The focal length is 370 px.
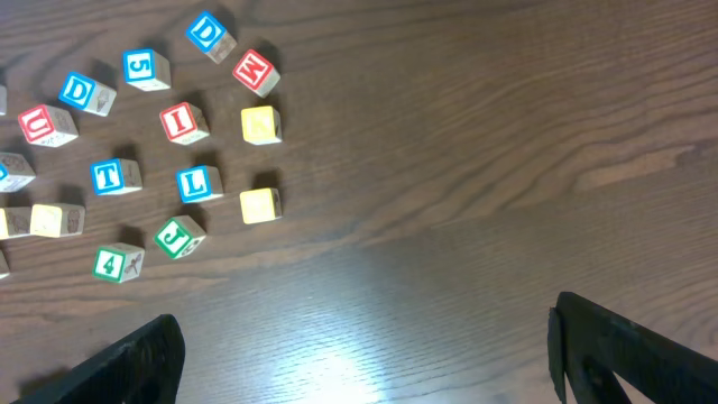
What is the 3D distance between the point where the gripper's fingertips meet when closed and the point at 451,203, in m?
0.294

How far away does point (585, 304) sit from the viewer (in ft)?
0.264

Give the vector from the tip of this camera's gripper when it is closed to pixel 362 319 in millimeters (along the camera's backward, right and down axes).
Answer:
(-280, 8, 88)

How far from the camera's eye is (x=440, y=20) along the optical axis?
14.52 inches

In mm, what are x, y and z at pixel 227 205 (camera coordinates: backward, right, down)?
(-379, -134, 6)

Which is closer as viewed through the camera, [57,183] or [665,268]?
[665,268]

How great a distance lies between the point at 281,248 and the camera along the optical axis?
0.378 m

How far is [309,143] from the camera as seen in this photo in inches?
14.76

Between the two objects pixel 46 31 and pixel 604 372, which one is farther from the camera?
pixel 46 31

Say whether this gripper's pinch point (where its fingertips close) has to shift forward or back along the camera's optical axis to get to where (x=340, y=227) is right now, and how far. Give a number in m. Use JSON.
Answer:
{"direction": "forward", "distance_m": 0.280}

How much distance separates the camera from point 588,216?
365mm

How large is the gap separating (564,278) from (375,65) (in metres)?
0.290

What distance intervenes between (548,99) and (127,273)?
459 mm

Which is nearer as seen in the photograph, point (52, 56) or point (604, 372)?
point (604, 372)

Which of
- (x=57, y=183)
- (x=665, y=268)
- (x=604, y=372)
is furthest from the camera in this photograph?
(x=57, y=183)

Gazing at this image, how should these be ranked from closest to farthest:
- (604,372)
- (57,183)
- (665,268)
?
(604,372) → (665,268) → (57,183)

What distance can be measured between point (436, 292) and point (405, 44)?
0.255 m

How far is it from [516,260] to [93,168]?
1.411 feet

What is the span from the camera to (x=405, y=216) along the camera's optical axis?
372mm

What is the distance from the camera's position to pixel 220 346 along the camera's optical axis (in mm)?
382

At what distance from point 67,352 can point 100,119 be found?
25.4cm

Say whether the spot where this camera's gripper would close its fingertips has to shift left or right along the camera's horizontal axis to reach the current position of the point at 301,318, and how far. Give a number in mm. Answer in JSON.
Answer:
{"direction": "left", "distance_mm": 56}

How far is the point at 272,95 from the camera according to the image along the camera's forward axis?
376 millimetres

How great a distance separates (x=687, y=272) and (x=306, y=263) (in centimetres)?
38.4

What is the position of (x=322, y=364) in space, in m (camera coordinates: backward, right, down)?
(-0.378, -0.034, 0.170)

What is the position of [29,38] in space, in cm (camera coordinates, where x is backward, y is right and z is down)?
(-38.6, -34.8, -17.3)

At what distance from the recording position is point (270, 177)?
0.377 metres
